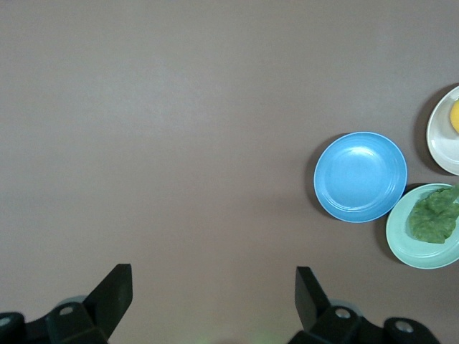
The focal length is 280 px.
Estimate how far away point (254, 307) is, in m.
0.679
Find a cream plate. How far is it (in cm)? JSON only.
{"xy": [442, 146], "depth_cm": 58.4}
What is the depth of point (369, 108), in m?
0.588
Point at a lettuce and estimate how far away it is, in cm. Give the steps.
Position in the image: (432, 214)
Edge pixels: (433, 191), (433, 243)
Size in the image = 243 - 191 = 52 px
Physical size ≈ 11.9 cm
Distance from the camera = focal length * physical size / size in the image = 280 * 11.9 / 52 = 64.1 cm
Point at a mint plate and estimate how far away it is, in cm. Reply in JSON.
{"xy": [401, 247], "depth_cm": 62.2}
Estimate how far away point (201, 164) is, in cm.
62.0
